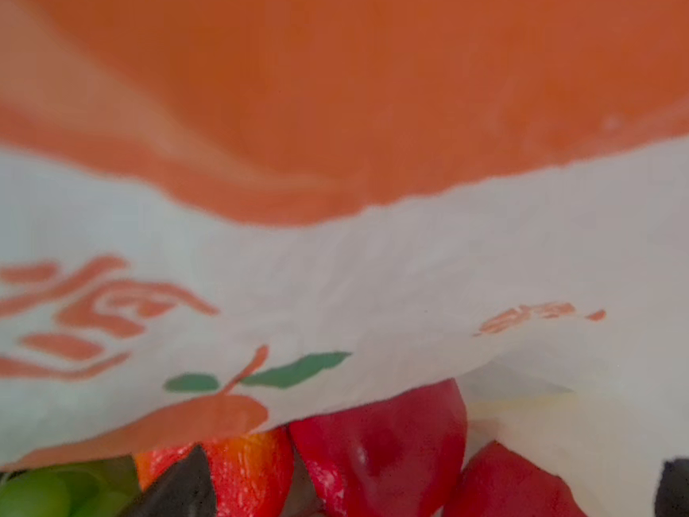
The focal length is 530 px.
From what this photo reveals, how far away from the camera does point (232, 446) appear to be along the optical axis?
0.174 m

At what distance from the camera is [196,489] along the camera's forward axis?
0.101 metres

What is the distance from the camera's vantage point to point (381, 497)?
176 mm

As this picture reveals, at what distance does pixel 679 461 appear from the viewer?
0.088 m
